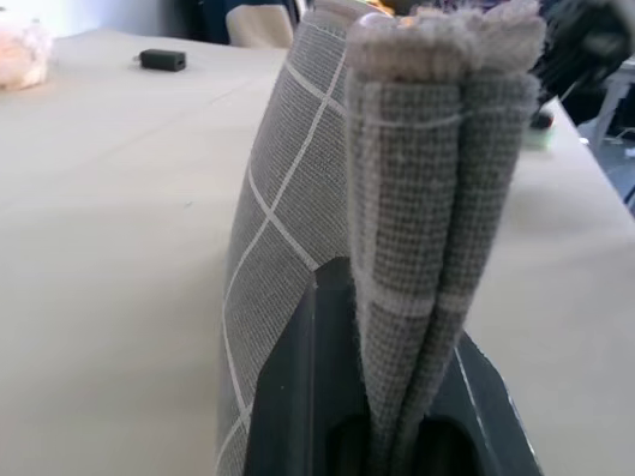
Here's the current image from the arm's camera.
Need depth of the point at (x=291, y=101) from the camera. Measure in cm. 12.3cm
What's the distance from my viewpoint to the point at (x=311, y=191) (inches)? 4.3in
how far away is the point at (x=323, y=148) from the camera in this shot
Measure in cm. 10.9cm
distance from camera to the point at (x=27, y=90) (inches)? 21.8in
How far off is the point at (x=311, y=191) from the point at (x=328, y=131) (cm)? 1.4cm
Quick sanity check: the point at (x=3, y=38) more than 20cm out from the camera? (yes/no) yes
